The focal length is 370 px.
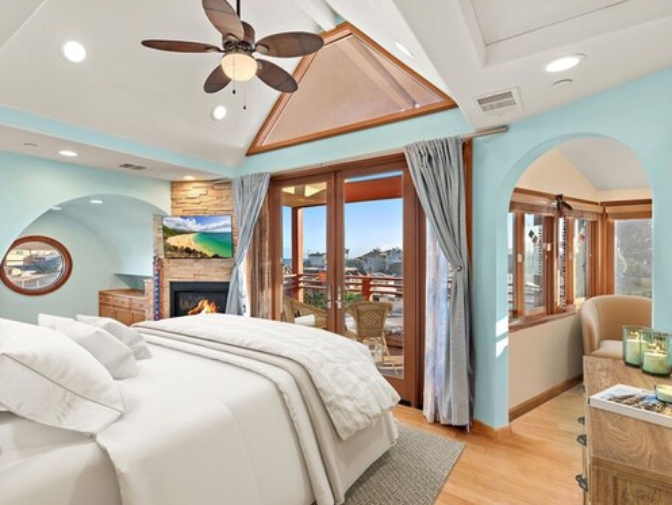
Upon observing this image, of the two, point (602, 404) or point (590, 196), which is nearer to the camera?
point (602, 404)

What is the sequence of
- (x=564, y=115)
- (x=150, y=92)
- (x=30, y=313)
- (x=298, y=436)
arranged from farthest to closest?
1. (x=30, y=313)
2. (x=150, y=92)
3. (x=564, y=115)
4. (x=298, y=436)

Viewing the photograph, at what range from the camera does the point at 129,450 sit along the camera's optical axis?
1115 mm

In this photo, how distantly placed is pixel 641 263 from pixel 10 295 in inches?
338

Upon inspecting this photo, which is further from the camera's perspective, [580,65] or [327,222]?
[327,222]

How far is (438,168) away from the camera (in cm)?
313

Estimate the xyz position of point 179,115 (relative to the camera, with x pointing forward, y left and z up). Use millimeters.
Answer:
(3634, 1590, 1377)

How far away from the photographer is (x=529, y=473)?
247cm

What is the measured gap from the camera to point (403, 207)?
3.51 metres

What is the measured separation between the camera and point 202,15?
9.75ft

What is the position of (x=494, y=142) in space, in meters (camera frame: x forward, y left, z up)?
(3.00, -1.23, 0.86)

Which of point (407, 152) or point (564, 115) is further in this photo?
point (407, 152)

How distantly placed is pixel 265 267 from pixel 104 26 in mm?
2756

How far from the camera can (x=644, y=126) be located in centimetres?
227

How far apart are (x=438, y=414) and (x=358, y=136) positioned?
8.63 feet

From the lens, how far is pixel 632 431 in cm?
110

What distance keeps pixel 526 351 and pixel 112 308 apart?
609cm

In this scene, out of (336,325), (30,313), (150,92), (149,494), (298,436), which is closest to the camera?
(149,494)

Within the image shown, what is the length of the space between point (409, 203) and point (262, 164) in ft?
6.37

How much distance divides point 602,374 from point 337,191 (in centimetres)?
281

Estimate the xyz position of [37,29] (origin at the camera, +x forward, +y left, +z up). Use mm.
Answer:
(2403, 2051, 1529)

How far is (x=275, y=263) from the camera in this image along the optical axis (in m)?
4.52

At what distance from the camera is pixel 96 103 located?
10.1ft
